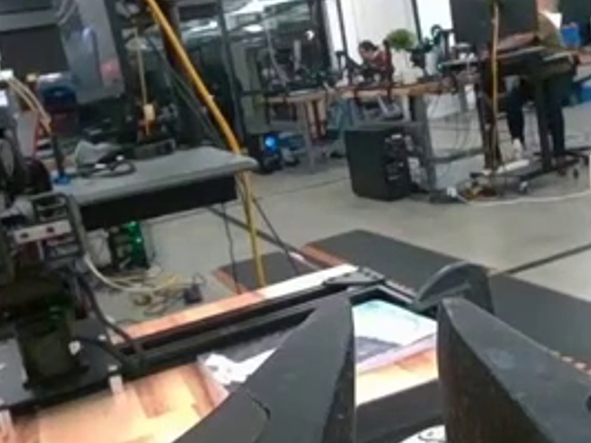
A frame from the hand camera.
The estimated depth of pixel (162, 180) from the camera is 1.24 metres.
Pixel (3, 23) appears at a camera distance of 5.33 metres.
Relative to the camera, pixel (410, 165) sits at a depth of 5.11 metres.
